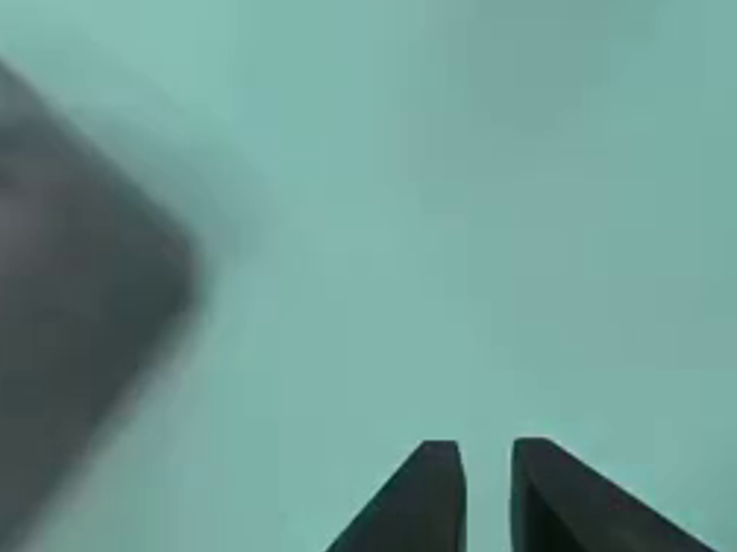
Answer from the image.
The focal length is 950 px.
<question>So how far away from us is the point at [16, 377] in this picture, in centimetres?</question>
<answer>27.8 centimetres</answer>
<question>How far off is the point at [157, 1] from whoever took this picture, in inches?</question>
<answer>12.9 inches</answer>
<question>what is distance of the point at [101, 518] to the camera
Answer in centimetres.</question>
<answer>27.0 centimetres</answer>
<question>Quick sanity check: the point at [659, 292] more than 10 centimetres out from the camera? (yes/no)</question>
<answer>Yes</answer>
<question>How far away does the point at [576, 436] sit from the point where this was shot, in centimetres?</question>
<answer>22.5 centimetres</answer>
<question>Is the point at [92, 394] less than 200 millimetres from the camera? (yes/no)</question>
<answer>No</answer>
